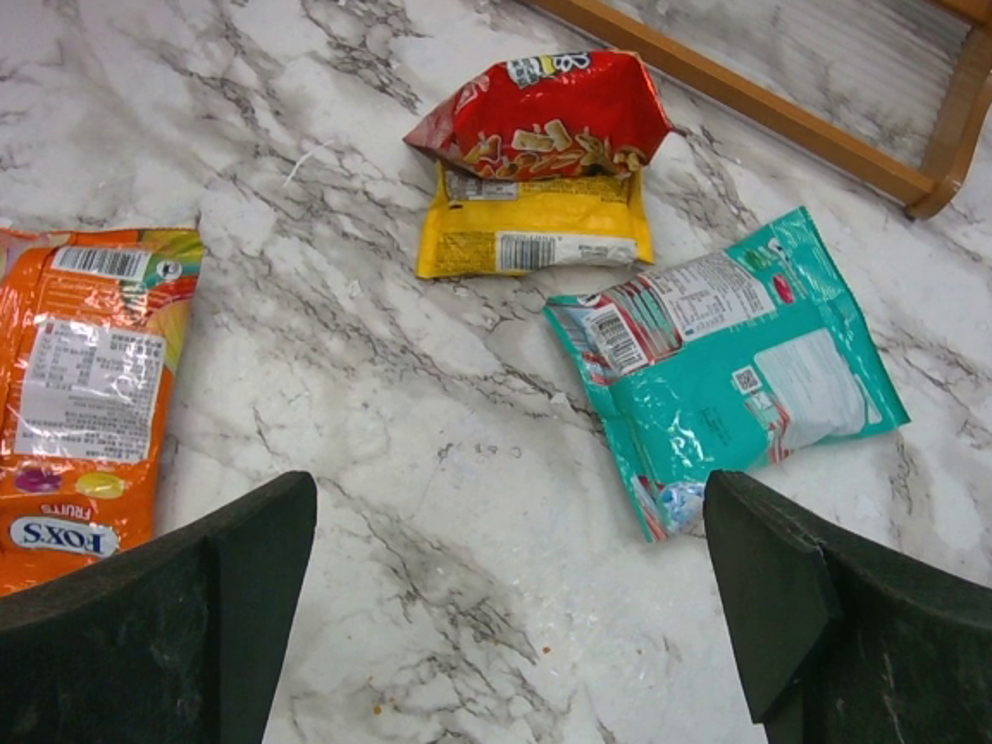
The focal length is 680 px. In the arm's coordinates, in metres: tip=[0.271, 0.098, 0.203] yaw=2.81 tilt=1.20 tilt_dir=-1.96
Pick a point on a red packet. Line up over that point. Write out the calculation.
Red packet: at (546, 121)
Where the gripper would land: (462, 558)
Error right in the picture: about 0.029 m
Error up in the picture: about 0.189 m
Picture right, in the arm's axes = (cos(yaw), sin(yaw)) = (cos(2.81), sin(2.81)) = (-0.946, 0.326)
Picture up, in the arm's axes = (-sin(yaw), cos(yaw)) = (-0.326, -0.946)
Move = error right * picture right + error up * picture up = 0.029 * (-0.946, 0.326) + 0.189 * (-0.326, -0.946) = (-0.089, -0.169) m
New position = tip + move = (0.271, 0.098) + (-0.089, -0.169) = (0.182, -0.071) m
Length of the move = sqrt((-0.089)^2 + (-0.169)^2) = 0.191 m
Lined up to begin with (within 0.02 m)? 0.191 >= 0.02, so no
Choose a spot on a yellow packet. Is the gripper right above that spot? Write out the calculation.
Yellow packet: at (538, 240)
Where the gripper would land: (462, 558)
Error right in the picture: about 0.033 m
Error up in the picture: about 0.158 m
Picture right, in the arm's axes = (cos(yaw), sin(yaw)) = (cos(2.81), sin(2.81)) = (-0.946, 0.326)
Picture up, in the arm's axes = (-sin(yaw), cos(yaw)) = (-0.326, -0.946)
Move = error right * picture right + error up * picture up = 0.033 * (-0.946, 0.326) + 0.158 * (-0.326, -0.946) = (-0.083, -0.139) m
New position = tip + move = (0.271, 0.098) + (-0.083, -0.139) = (0.188, -0.041) m
Length of the move = sqrt((-0.083)^2 + (-0.139)^2) = 0.162 m
Lined up (within 0.02 m)? 0.162 >= 0.02, so no
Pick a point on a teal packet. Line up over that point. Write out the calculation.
Teal packet: at (727, 371)
Where the gripper would land: (462, 558)
Error right in the picture: about 0.127 m
Error up in the picture: about 0.088 m
Picture right, in the arm's axes = (cos(yaw), sin(yaw)) = (cos(2.81), sin(2.81)) = (-0.946, 0.326)
Picture up, in the arm's axes = (-sin(yaw), cos(yaw)) = (-0.326, -0.946)
Move = error right * picture right + error up * picture up = 0.127 * (-0.946, 0.326) + 0.088 * (-0.326, -0.946) = (-0.149, -0.042) m
New position = tip + move = (0.271, 0.098) + (-0.149, -0.042) = (0.122, 0.056) m
Length of the move = sqrt((-0.149)^2 + (-0.042)^2) = 0.155 m
Lined up to begin with (within 0.02 m)? 0.155 >= 0.02, so no
